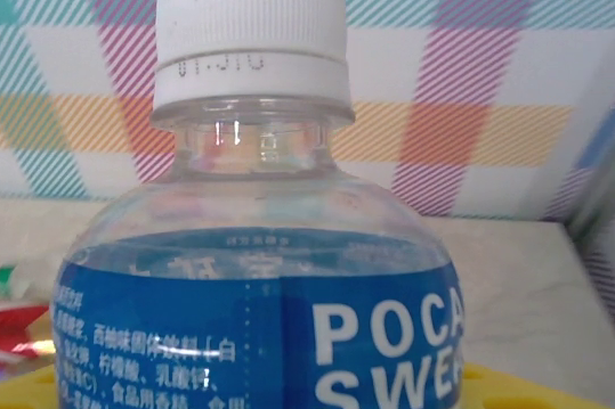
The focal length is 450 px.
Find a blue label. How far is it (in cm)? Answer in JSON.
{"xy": [291, 377], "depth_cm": 5.1}
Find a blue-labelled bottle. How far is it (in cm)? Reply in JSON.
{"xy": [258, 309], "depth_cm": 5.2}
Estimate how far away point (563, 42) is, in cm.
44.6
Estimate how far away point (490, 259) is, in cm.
55.9
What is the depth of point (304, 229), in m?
0.061
